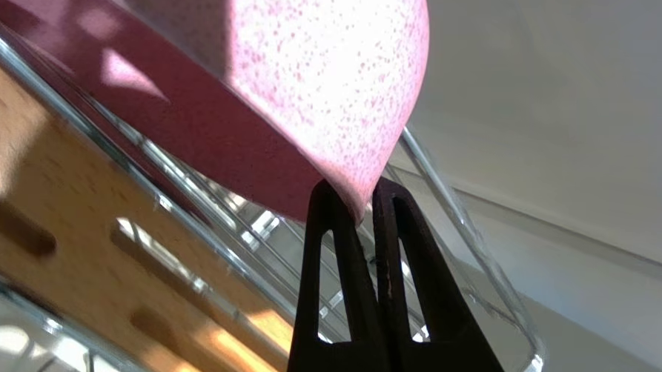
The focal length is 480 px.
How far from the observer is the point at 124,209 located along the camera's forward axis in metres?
0.138

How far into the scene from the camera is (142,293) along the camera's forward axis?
0.147 m

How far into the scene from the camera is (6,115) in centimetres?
12.0

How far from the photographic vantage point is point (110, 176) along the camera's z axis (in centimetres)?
13.5

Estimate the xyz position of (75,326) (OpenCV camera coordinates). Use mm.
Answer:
(-76, 42, 139)

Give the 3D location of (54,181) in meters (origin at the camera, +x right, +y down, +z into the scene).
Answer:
(-0.075, -0.001, 0.128)

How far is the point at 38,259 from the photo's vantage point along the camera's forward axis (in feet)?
0.430

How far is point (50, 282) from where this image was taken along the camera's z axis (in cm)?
13.4

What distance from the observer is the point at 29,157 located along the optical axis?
0.125 metres

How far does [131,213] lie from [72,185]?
17 millimetres

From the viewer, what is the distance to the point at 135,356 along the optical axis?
0.150m

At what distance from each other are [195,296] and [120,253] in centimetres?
2.8

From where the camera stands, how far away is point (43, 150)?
0.126 metres

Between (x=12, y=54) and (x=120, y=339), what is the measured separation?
0.281ft

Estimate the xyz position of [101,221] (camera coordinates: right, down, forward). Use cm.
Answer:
(-6.6, 1.0, 13.6)
